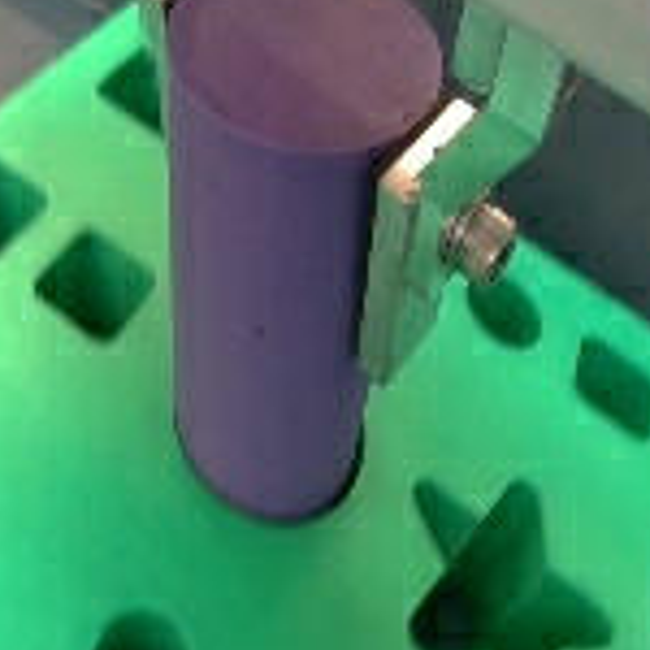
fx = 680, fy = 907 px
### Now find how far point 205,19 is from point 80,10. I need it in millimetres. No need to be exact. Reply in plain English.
About 267 mm.

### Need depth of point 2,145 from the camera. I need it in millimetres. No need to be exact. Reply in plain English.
I'd estimate 209 mm.

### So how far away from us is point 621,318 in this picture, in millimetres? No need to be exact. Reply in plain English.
It's about 251 mm away.

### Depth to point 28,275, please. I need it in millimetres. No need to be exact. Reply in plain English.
Looks like 184 mm.

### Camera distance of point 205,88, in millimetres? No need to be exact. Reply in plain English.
I'd say 111 mm.

